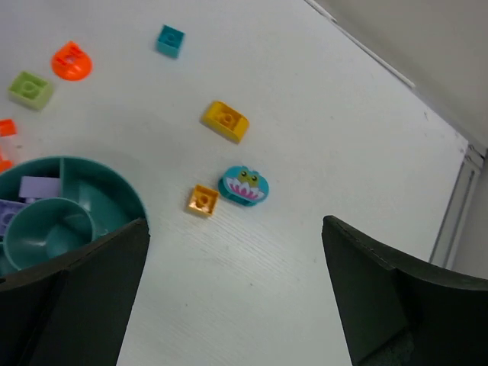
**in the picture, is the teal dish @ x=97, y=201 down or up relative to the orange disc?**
down

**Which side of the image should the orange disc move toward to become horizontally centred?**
right

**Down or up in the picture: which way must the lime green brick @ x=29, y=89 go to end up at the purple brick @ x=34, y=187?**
down

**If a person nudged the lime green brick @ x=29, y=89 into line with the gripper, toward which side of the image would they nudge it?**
right

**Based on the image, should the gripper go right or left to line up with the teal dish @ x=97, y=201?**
left

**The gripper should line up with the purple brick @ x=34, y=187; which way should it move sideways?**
left

